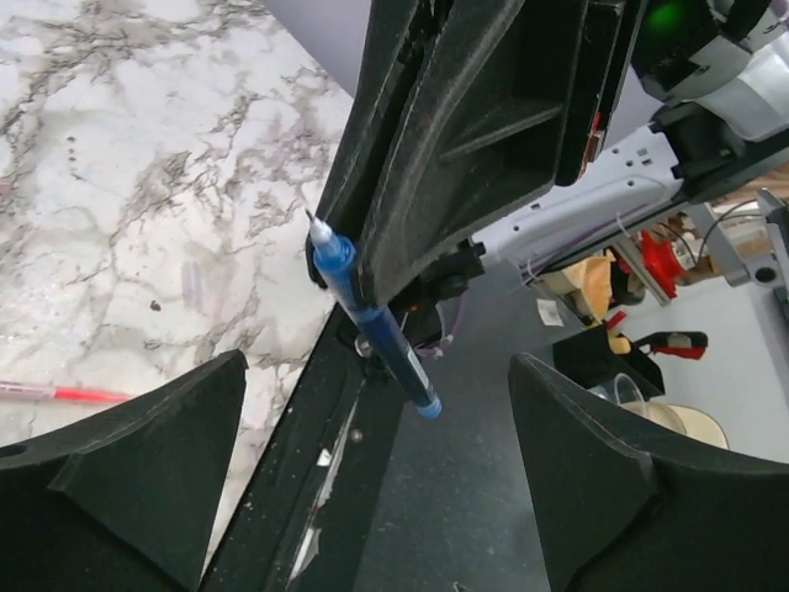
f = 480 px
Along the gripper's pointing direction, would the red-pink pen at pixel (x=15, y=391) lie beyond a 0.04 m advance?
yes
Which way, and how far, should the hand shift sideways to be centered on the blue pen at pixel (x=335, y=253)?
0.006 m left
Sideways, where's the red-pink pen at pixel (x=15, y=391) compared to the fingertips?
0.235 m left
